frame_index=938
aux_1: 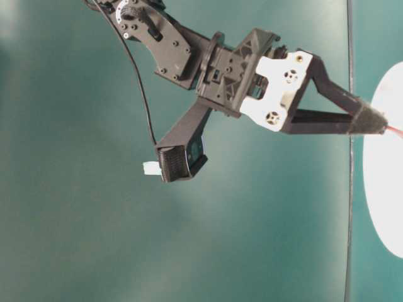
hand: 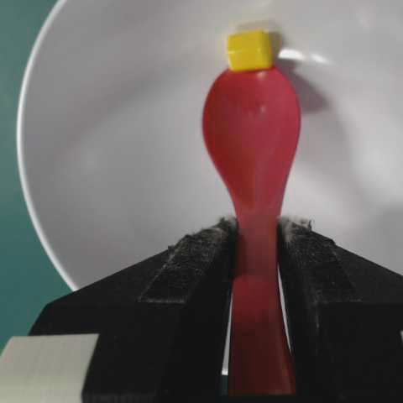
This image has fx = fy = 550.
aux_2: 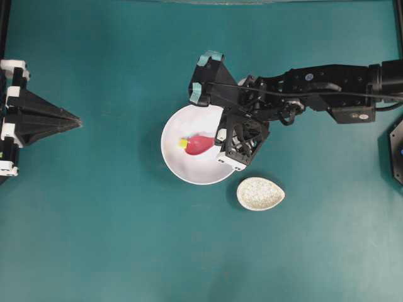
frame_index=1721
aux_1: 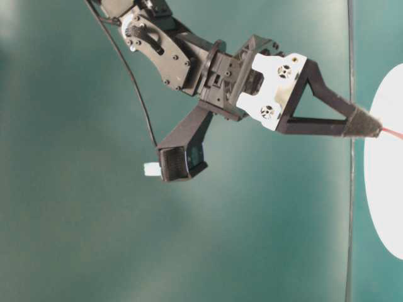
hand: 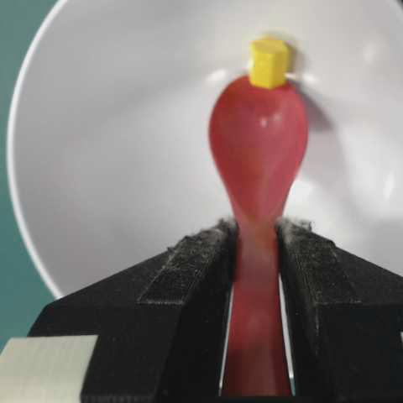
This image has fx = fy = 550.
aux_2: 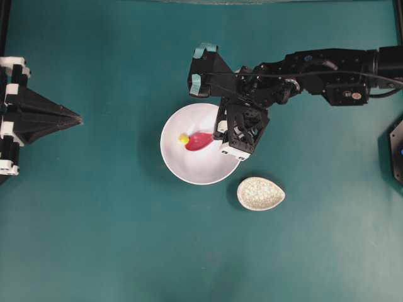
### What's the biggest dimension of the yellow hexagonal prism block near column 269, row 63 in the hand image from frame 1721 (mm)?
~18 millimeters.

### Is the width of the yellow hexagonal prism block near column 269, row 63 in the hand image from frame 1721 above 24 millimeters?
No.

